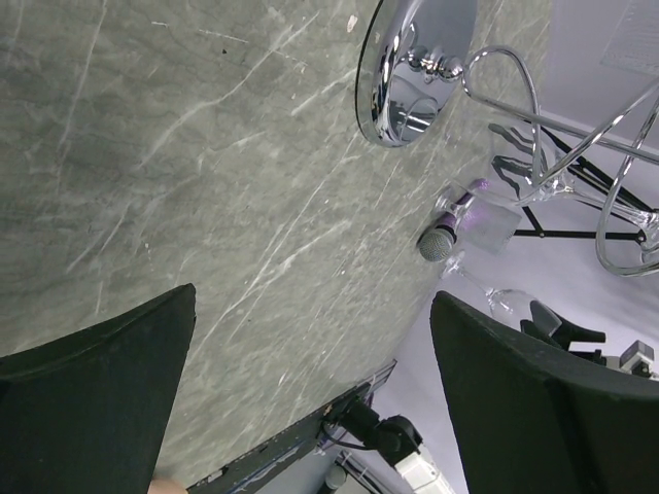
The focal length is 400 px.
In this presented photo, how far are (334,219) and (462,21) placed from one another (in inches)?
7.58

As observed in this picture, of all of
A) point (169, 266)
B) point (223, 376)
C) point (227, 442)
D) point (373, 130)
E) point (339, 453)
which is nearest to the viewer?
point (169, 266)

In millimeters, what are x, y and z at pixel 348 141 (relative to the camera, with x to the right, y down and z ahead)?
(16, -86, 319)

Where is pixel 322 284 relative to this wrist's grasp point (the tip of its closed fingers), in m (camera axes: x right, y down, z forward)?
(0.000, 0.019, 0.271)

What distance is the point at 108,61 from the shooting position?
15.1 centimetres

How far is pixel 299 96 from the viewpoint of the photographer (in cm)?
24.6

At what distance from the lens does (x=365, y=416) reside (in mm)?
767

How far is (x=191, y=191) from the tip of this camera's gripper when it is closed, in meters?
0.106

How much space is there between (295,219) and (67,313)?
0.167 m

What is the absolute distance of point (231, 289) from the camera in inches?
11.45

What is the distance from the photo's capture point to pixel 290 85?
23.5 centimetres

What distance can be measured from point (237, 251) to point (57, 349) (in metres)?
0.189

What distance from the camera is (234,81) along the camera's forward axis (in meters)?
0.202

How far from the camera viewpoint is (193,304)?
5.91 inches

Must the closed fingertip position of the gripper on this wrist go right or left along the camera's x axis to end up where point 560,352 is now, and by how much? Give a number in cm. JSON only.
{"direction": "right", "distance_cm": 5.8}

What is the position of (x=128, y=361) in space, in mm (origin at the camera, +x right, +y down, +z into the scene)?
(-50, 28, 100)

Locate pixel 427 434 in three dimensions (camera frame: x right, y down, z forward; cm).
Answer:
(25.2, 46.8, 101.2)

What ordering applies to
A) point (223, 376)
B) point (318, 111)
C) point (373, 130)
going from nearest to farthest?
point (318, 111), point (373, 130), point (223, 376)

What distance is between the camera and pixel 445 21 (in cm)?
29.8

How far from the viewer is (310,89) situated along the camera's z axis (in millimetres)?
251

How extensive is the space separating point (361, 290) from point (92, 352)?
1.508ft

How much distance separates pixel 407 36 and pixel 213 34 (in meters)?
0.147

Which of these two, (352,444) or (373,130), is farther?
(352,444)

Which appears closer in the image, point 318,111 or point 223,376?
point 318,111

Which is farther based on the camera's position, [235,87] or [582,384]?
[235,87]

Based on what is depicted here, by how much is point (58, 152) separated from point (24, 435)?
4.78 inches

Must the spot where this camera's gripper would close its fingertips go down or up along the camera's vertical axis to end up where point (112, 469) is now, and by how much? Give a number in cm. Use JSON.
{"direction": "down", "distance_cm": 3.4}
